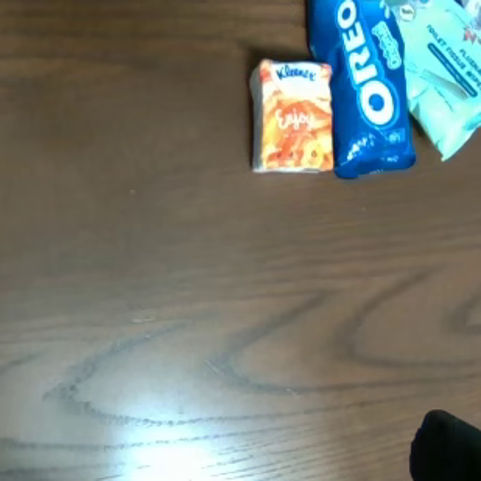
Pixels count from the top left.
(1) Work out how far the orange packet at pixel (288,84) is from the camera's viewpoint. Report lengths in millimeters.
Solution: roughly 334mm
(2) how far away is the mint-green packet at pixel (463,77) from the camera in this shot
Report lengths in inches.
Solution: roughly 13.6in
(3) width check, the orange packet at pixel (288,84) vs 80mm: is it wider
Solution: no
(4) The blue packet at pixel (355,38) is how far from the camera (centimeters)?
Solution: roughly 34.0cm
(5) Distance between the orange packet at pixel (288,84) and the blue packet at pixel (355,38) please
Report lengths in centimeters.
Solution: roughly 5.8cm
